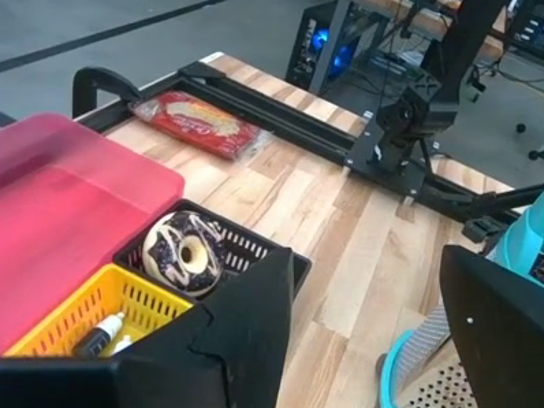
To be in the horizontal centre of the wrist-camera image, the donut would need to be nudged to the right.
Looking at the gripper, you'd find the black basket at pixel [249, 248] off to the left in this shot.
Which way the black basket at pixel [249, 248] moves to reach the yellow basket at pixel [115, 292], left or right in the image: left.
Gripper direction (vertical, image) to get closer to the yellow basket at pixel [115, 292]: down.
